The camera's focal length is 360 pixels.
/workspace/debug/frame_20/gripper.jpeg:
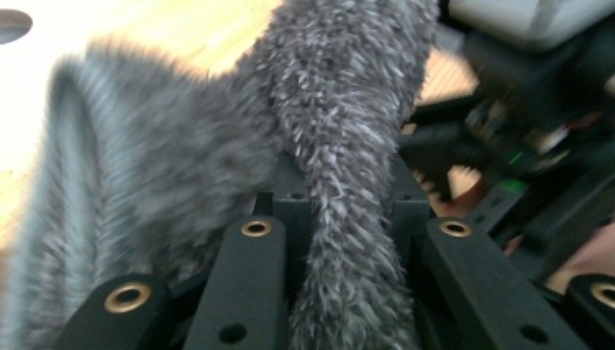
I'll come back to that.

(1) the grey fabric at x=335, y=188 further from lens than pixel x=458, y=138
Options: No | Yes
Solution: No
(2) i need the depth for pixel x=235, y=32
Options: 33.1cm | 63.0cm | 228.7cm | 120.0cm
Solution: 33.1cm
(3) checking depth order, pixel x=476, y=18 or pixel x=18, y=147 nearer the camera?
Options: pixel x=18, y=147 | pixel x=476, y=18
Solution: pixel x=476, y=18
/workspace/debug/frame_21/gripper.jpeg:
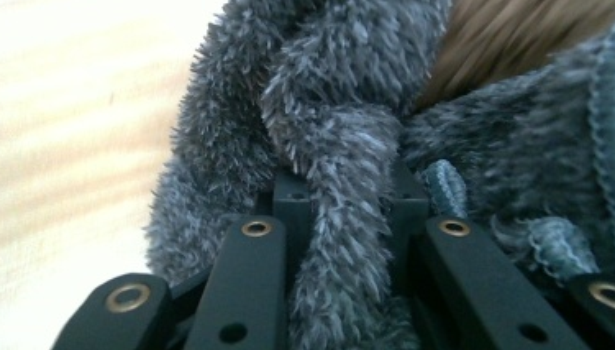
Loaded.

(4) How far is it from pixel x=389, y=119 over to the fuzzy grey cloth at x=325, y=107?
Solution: 1.7cm
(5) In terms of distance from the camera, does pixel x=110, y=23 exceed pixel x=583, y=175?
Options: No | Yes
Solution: Yes
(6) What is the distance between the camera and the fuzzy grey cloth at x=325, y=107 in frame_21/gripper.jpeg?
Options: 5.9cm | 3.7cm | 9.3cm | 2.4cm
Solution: 9.3cm
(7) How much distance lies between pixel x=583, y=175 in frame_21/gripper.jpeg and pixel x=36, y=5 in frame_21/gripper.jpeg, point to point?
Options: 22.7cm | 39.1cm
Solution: 22.7cm
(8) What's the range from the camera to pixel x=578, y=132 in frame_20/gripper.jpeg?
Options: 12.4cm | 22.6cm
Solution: 12.4cm
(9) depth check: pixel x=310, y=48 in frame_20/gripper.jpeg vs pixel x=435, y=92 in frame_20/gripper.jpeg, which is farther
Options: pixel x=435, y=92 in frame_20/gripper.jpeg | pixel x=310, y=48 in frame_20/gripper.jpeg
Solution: pixel x=435, y=92 in frame_20/gripper.jpeg
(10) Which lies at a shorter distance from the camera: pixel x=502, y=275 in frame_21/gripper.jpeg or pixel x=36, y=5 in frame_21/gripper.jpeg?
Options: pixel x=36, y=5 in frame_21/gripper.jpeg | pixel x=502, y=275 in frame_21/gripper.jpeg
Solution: pixel x=502, y=275 in frame_21/gripper.jpeg
